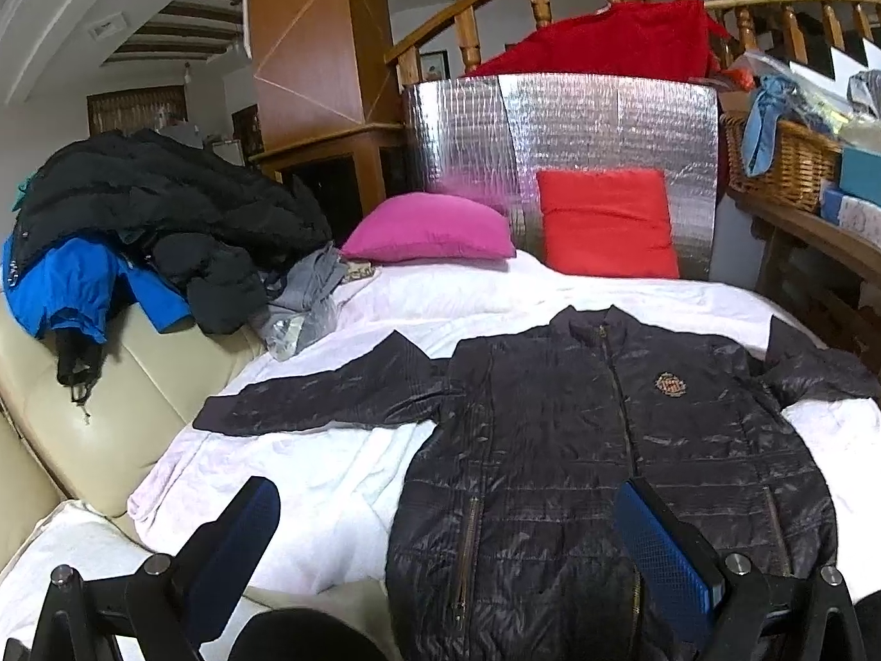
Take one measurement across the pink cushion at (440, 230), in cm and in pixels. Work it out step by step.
True span ≈ 35.6 cm
Edge pixels: (356, 228), (510, 232)
Apparent span = √((510 - 356)² + (232 - 228)²) = 154 px
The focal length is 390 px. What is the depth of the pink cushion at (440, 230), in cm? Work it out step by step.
Distance = focal length × true span / apparent span = 390 × 35.6 / 154 = 90.2 cm
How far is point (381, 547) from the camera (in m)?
0.361
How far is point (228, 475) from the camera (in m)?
0.480
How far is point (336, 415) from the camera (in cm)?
50.9
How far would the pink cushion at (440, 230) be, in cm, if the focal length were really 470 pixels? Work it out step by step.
Distance = focal length × true span / apparent span = 470 × 35.6 / 154 = 108.6 cm
